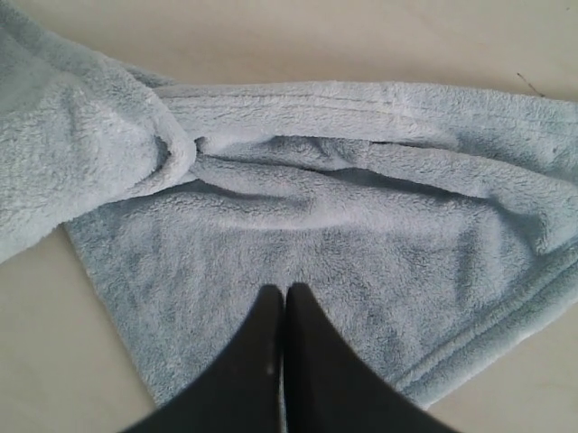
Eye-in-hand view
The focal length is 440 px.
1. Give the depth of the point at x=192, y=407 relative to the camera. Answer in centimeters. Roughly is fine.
6 centimeters
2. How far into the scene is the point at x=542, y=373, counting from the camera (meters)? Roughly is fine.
0.26 meters
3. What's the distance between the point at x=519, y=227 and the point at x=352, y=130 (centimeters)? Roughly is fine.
12 centimeters
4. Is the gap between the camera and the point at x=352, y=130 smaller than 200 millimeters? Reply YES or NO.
NO
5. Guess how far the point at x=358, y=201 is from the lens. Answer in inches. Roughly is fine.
11 inches
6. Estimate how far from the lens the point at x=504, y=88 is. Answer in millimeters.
303 millimeters
